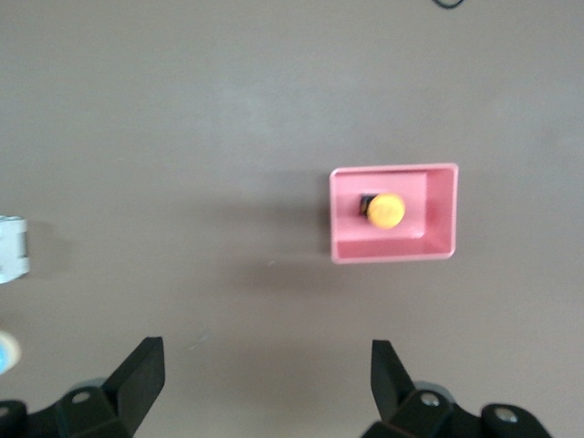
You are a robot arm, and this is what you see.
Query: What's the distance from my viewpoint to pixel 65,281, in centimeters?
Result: About 47.9 centimeters from the camera.
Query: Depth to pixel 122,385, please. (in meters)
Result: 0.114 meters, roughly.
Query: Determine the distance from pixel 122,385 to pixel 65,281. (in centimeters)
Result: Just about 44.8 centimeters.
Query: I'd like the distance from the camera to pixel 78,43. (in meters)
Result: Around 0.429 meters.
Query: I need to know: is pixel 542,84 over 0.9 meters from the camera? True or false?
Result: false
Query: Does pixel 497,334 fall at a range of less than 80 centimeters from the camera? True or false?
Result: true
